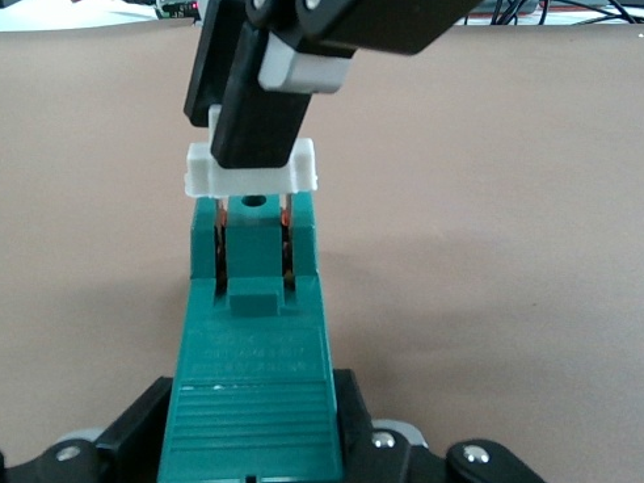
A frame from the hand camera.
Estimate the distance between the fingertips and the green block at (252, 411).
approx. 1.8 in
